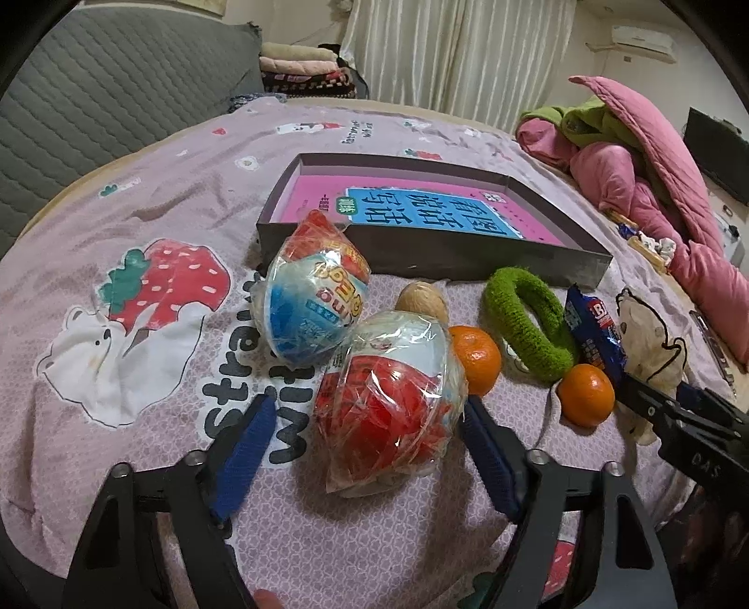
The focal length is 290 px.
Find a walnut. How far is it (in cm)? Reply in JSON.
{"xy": [423, 302], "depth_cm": 14.4}
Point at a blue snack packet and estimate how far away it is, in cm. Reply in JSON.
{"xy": [595, 332], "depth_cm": 13.7}
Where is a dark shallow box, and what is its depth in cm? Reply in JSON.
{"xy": [421, 258], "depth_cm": 18.0}
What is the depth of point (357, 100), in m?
1.249
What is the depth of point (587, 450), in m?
0.110
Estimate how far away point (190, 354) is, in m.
0.124
